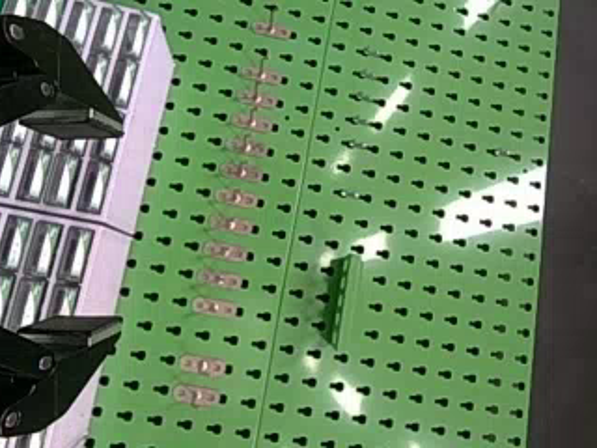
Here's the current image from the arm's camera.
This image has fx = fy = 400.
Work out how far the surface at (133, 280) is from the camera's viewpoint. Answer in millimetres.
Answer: approximately 689 millimetres
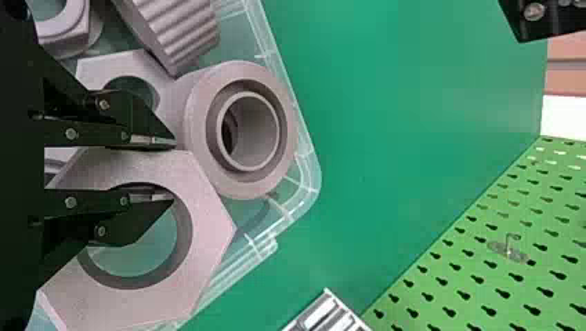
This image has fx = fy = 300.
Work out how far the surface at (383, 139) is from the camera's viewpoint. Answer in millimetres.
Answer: approximately 542 millimetres
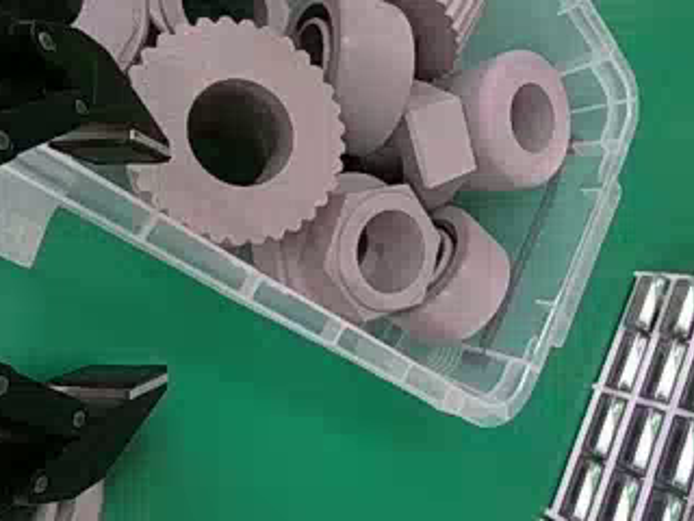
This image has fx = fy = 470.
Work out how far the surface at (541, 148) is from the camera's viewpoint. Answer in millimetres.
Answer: approximately 343 millimetres
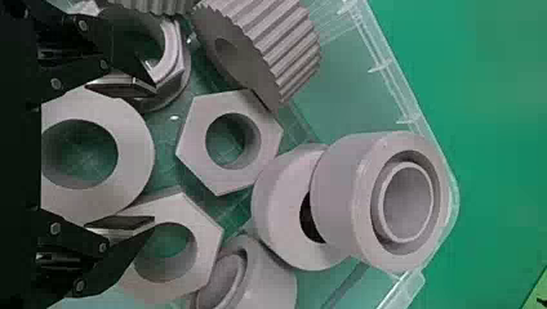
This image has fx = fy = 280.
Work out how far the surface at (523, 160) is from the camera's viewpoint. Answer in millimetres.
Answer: approximately 512 millimetres
